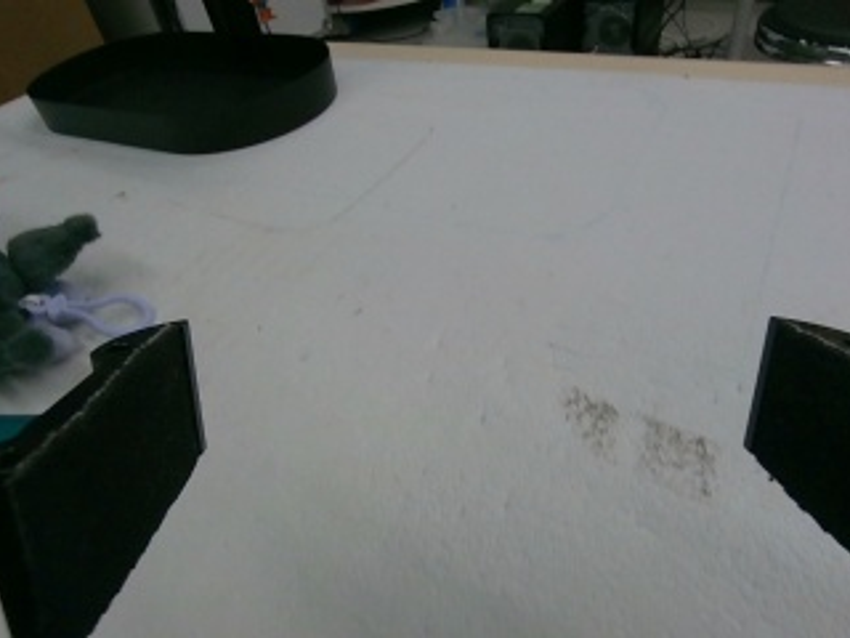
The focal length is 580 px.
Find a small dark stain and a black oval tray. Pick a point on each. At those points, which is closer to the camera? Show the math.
Small dark stain: at (593, 416), depth: about 19.4 cm
Black oval tray: at (189, 94), depth: about 50.3 cm
Depths: 19.4 < 50.3
Closer to the camera: small dark stain
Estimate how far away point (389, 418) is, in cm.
20.7
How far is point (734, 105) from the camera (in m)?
0.342
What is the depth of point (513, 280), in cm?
25.2
